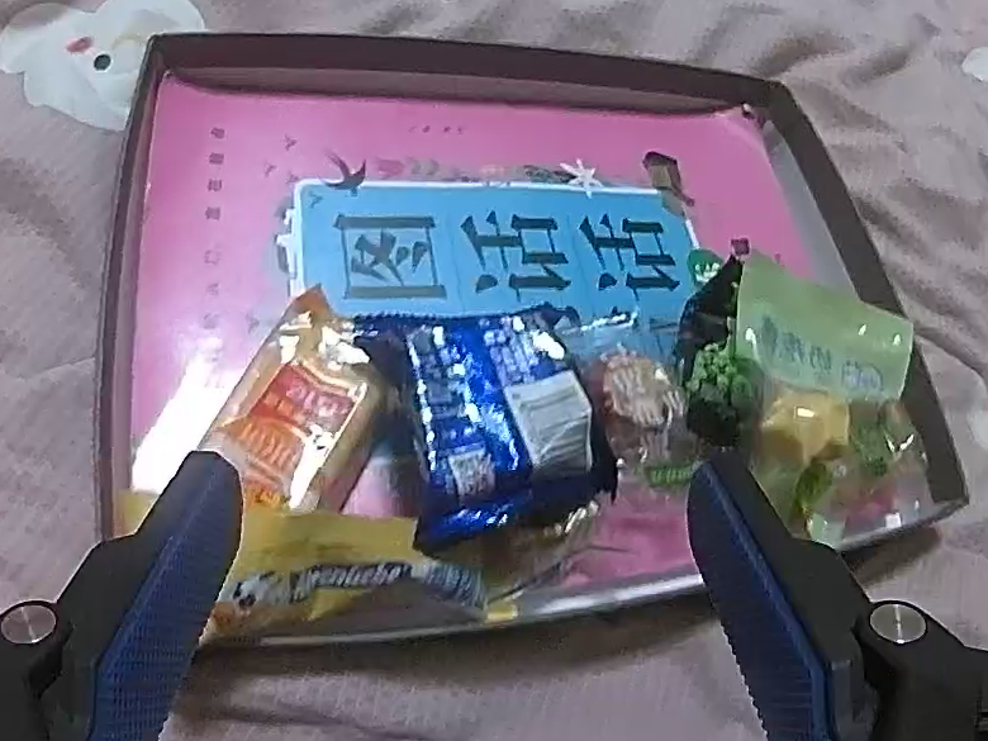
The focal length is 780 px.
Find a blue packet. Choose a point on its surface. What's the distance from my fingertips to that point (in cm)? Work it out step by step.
Where the fingertips would meet: at (471, 464), depth ≈ 13.1 cm
Blue packet: at (490, 390), depth ≈ 21.4 cm
Ahead = object depth − fingertip depth = 21.4 − 13.1 = 8.3 cm
Right of the fingertips ≈ 0.5 cm
Down from the fingertips ≈ 0.1 cm
Total distance = √(ahead² + right² + down²) = √(8.3² + 0.5² + 0.1²) = 8.3 cm
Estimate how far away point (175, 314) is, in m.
0.250
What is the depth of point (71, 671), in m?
0.067
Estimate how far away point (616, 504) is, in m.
0.247
